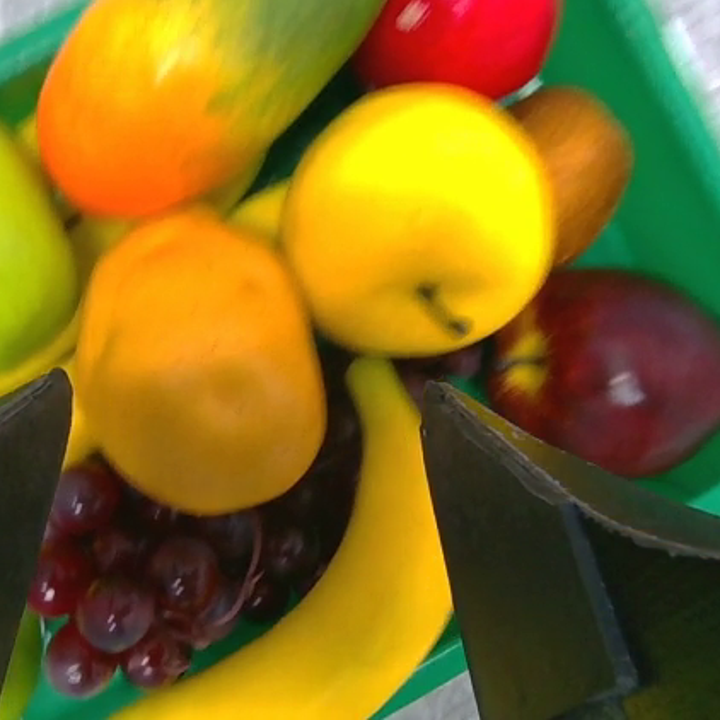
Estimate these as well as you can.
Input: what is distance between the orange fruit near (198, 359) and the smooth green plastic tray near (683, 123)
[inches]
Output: ~7.0 in
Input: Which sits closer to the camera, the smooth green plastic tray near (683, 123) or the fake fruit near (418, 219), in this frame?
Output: The fake fruit
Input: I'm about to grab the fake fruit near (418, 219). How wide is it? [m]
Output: ~0.076 m
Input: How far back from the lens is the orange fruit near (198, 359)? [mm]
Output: ~161 mm
